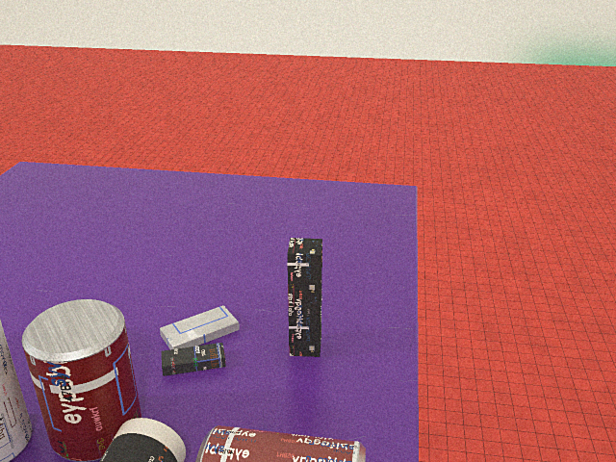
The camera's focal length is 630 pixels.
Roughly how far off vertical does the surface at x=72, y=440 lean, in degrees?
0

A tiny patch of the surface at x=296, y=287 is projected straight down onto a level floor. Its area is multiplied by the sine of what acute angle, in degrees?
0

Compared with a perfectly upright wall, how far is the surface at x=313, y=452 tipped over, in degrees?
86

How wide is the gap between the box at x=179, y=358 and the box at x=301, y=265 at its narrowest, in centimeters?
6.1

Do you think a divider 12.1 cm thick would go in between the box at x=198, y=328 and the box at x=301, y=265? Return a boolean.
false

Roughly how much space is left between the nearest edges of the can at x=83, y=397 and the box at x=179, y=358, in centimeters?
4.0

